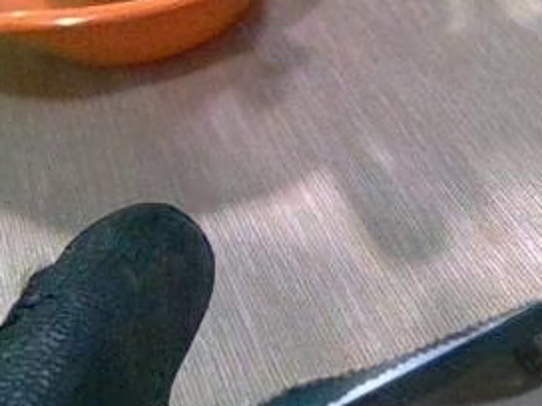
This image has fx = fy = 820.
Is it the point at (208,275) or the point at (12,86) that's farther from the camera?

The point at (12,86).

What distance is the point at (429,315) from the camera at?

Looks like 21.1 centimetres.

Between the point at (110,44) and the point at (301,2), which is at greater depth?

The point at (301,2).

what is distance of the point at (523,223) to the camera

Estimated at 22.3 centimetres.

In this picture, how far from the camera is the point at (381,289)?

Approximately 21.8 centimetres.

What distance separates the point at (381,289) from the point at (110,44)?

Around 11.2 centimetres, point to point.

